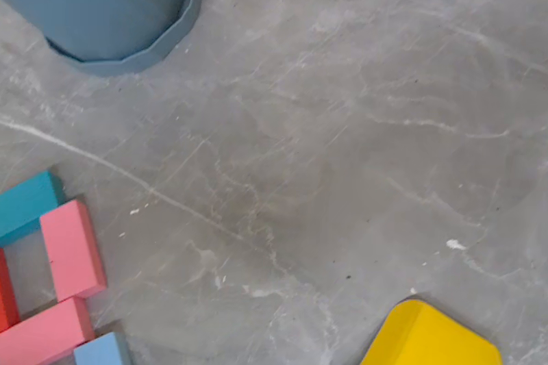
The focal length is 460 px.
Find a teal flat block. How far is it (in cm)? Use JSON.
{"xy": [18, 207], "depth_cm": 32.7}
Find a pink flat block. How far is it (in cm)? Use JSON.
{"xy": [73, 250], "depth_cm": 31.1}
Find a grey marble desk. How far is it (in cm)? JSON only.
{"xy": [486, 148], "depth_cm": 29.2}
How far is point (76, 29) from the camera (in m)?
0.300
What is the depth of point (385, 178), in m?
0.299
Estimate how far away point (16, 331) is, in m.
0.304
